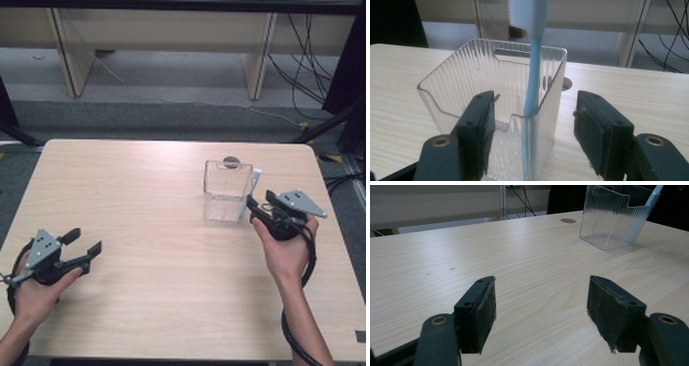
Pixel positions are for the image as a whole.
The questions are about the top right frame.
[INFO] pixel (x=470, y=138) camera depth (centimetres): 7.1
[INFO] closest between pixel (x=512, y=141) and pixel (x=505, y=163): pixel (x=512, y=141)
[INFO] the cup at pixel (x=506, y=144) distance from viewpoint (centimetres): 16.6
